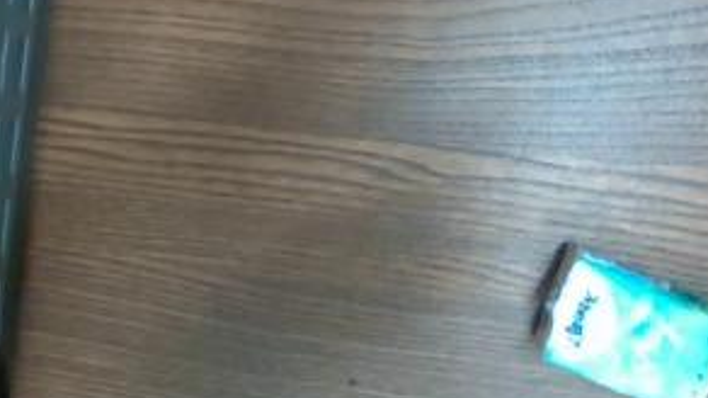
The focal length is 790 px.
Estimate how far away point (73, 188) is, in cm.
39.4
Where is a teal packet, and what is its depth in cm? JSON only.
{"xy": [631, 333], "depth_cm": 34.3}
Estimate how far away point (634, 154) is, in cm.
37.2
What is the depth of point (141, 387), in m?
0.389
